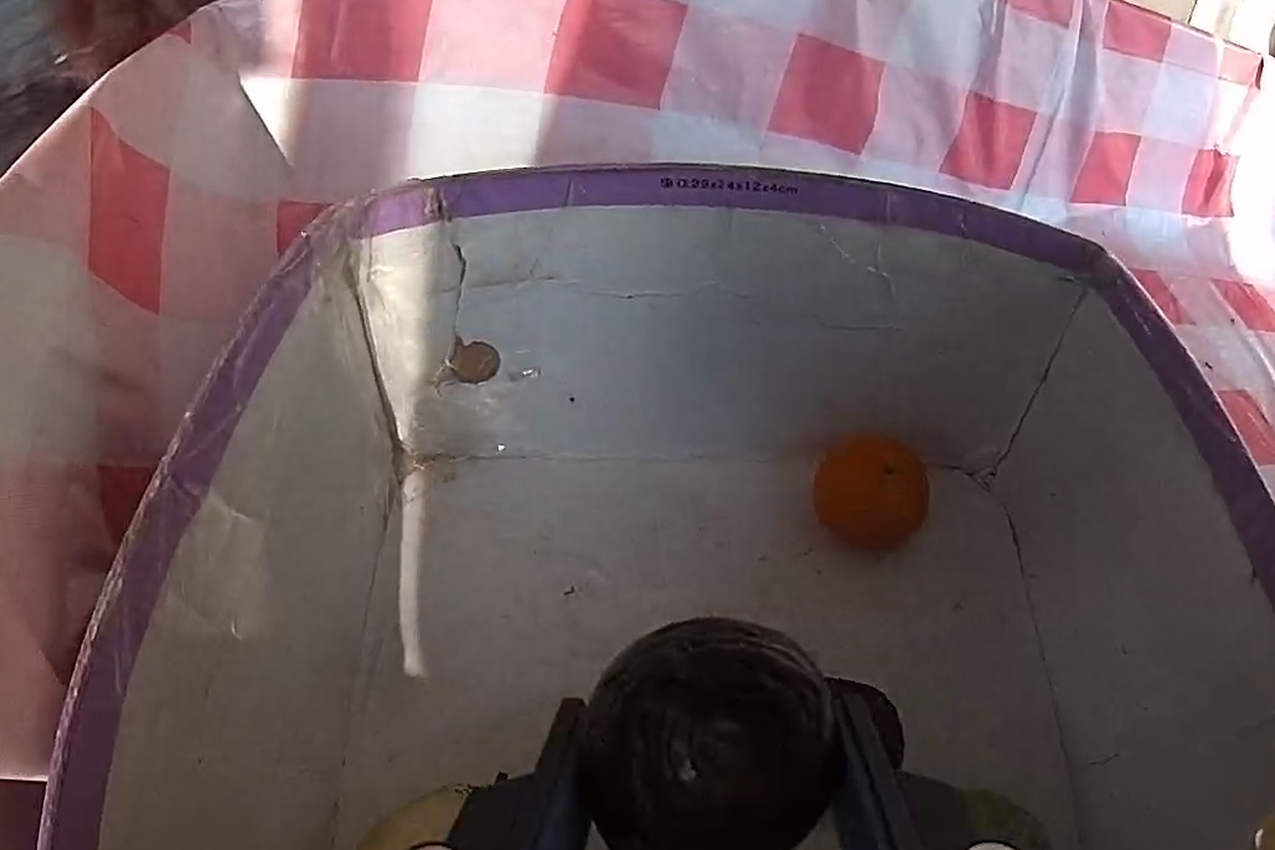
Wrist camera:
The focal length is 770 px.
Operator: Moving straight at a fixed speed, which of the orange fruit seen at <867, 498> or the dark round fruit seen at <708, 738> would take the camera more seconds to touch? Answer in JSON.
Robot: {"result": "the orange fruit"}
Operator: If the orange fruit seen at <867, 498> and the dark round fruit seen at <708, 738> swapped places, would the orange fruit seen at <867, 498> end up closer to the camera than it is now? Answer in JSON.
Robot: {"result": "yes"}
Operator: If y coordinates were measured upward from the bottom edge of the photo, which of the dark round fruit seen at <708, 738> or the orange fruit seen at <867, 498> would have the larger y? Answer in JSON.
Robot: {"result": "the orange fruit"}
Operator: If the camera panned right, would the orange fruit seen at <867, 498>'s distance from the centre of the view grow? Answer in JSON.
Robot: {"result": "no"}
